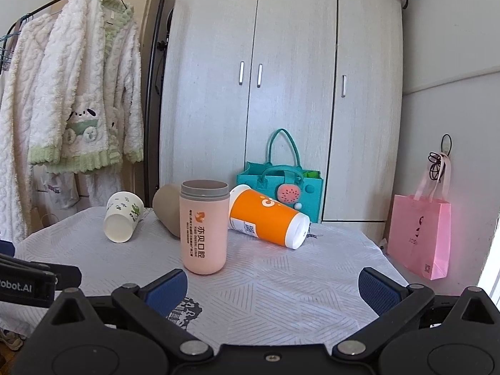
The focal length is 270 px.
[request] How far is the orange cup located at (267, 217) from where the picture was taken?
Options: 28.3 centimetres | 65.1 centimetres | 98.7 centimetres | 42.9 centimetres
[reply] 42.9 centimetres
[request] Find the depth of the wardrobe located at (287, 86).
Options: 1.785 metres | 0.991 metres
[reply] 0.991 metres
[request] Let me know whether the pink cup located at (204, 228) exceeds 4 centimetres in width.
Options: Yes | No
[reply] Yes
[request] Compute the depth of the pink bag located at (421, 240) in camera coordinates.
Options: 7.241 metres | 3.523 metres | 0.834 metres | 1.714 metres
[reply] 0.834 metres
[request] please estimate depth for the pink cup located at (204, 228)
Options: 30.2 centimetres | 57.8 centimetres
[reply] 30.2 centimetres
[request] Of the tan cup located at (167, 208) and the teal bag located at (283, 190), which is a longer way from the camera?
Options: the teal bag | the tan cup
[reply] the teal bag
